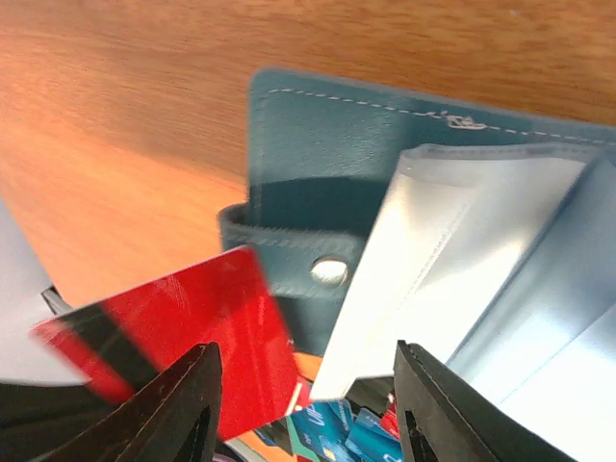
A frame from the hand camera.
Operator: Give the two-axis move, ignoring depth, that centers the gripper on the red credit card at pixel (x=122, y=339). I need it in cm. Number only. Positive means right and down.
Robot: (-4.7, -0.5)
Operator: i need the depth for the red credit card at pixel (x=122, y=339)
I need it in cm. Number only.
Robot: 9.6
